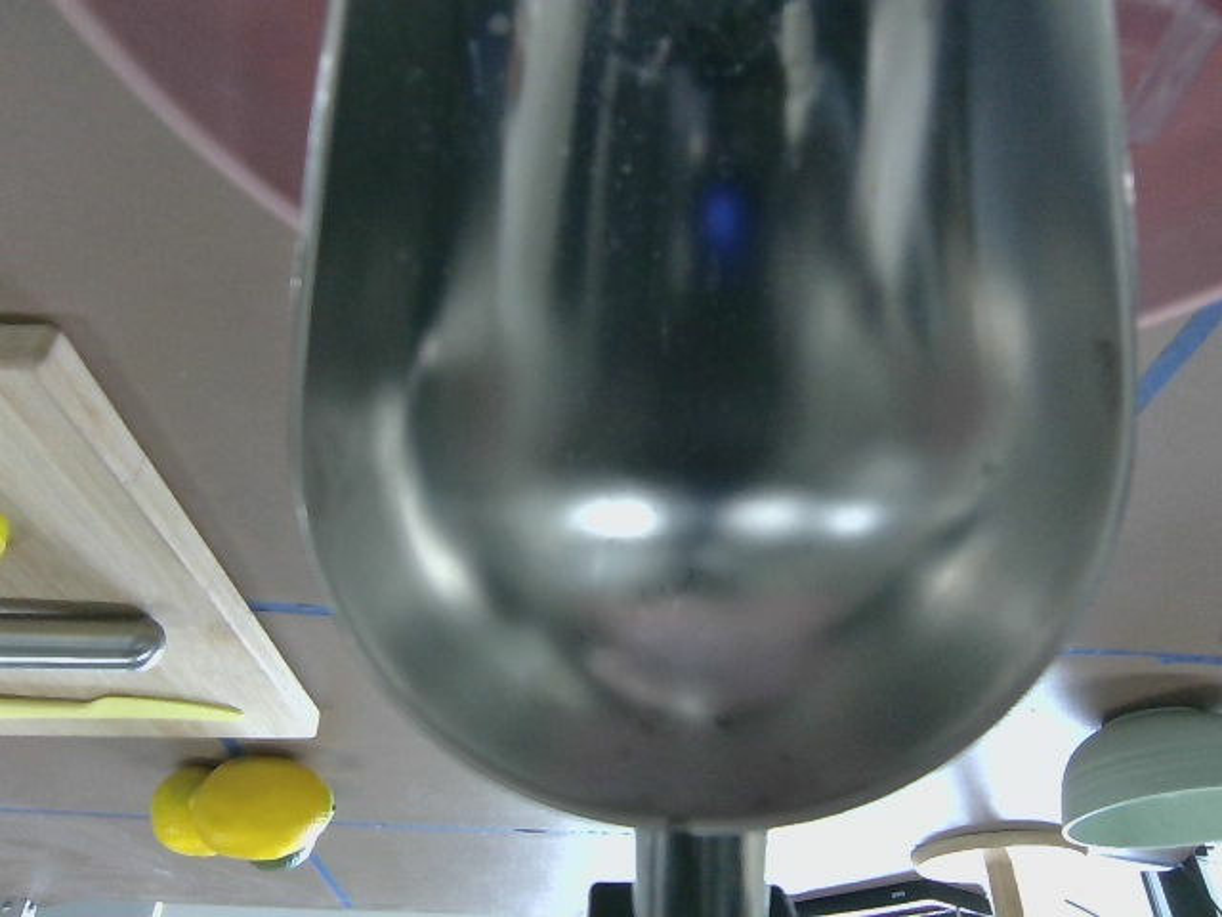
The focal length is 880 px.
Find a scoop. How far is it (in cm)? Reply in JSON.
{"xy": [709, 383], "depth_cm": 8.2}
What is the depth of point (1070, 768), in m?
0.54
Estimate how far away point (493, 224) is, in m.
0.09
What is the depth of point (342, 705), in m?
0.53
